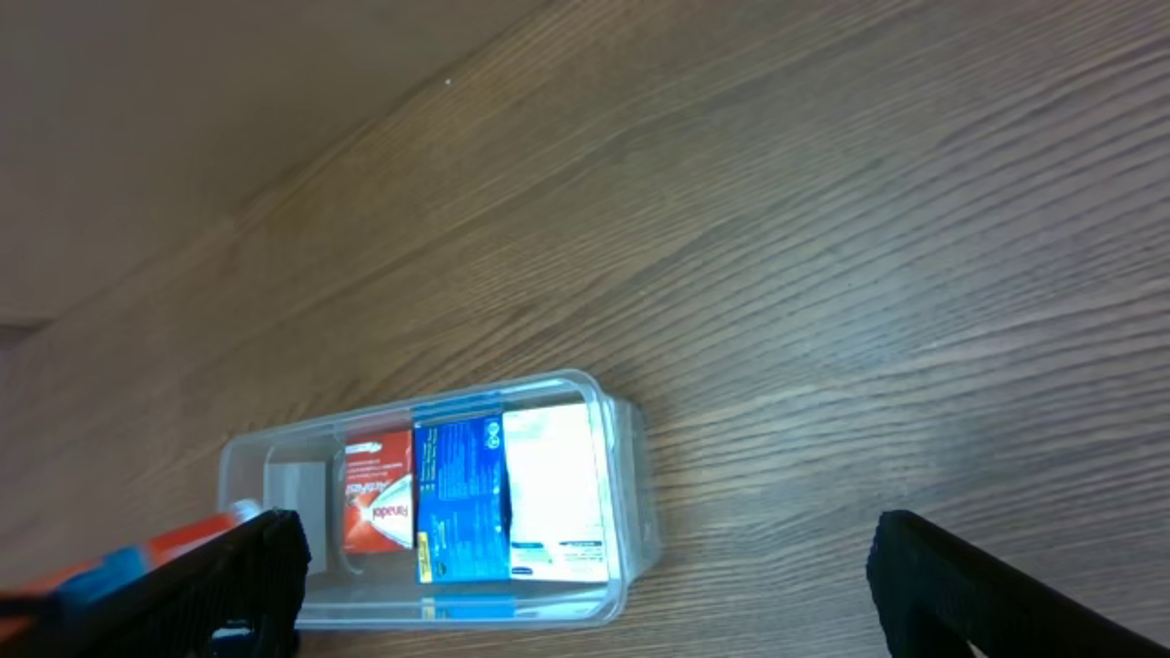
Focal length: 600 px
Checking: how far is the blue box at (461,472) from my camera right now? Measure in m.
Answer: 0.422 m
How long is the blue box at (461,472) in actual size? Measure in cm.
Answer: 11.0 cm
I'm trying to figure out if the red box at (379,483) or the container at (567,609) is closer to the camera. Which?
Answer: The container
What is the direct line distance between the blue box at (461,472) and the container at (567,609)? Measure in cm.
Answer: 12.5 cm
